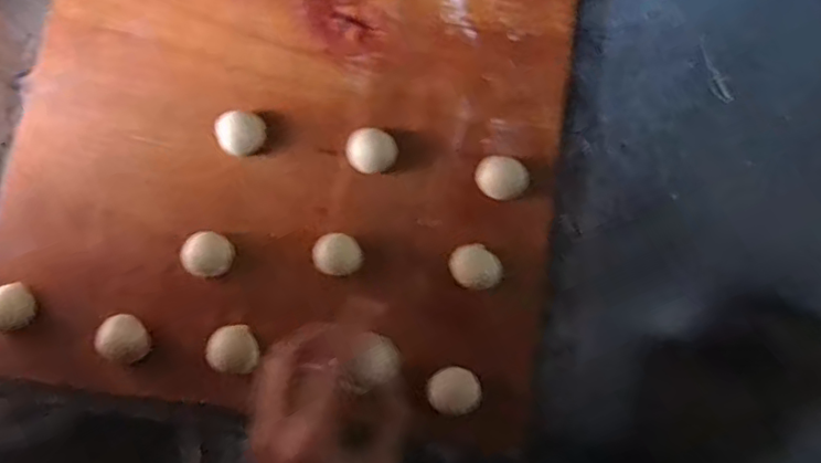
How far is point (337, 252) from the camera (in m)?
0.471
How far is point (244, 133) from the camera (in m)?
0.485
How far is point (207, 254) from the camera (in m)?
0.469
